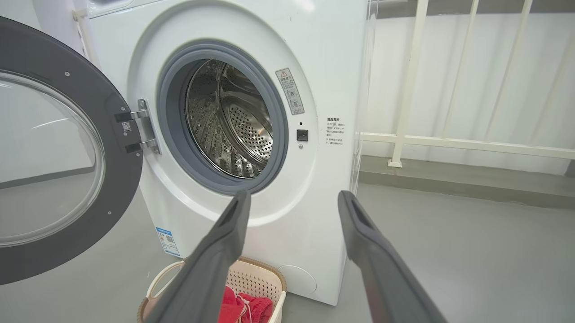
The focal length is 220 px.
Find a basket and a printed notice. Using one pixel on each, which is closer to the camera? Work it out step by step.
Basket: at (256, 279), depth ≈ 57.7 cm
Printed notice: at (284, 74), depth ≈ 38.7 cm
Comparison: 38.7 < 57.7
Closer to the camera: printed notice
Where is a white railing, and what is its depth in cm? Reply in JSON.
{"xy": [398, 138], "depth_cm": 120.3}
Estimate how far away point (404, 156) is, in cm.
131.4
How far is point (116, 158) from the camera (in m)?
0.50
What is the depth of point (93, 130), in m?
0.45
